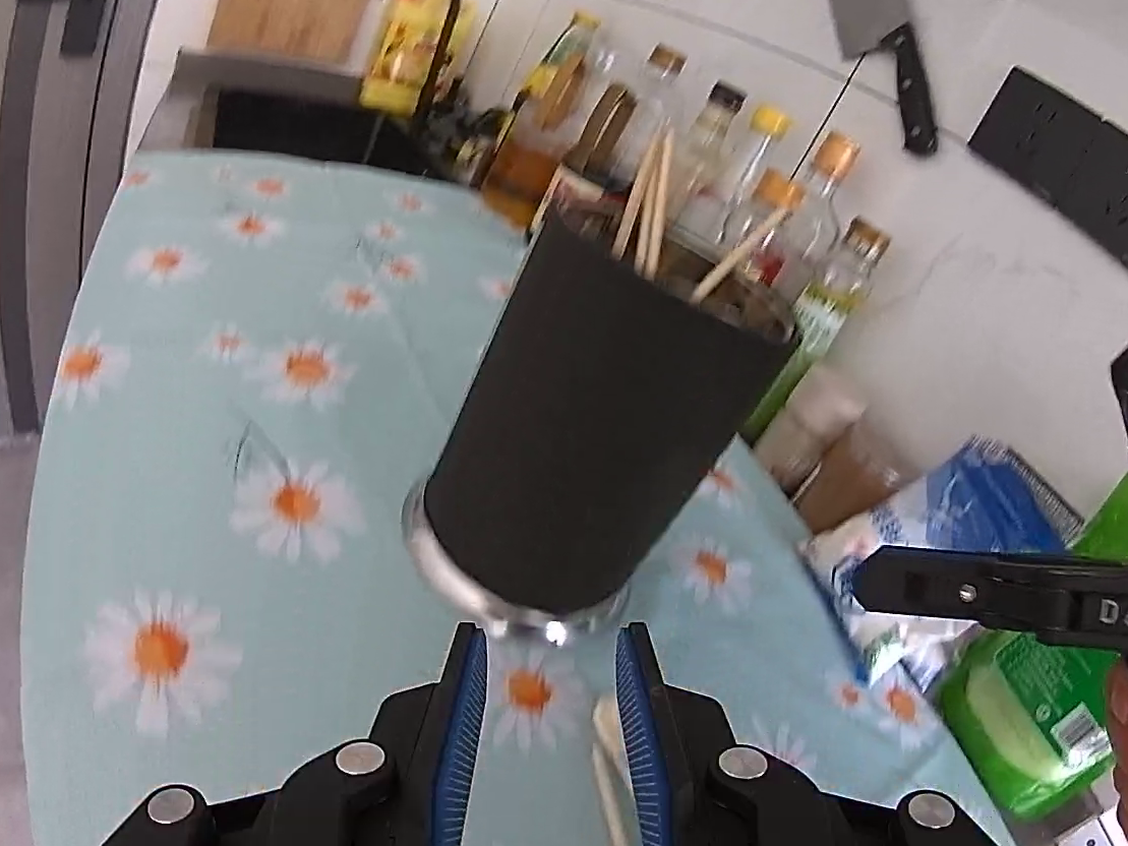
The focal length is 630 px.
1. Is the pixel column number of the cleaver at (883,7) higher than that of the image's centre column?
yes
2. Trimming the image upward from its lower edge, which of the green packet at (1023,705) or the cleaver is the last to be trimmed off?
the cleaver
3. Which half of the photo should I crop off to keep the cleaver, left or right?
left
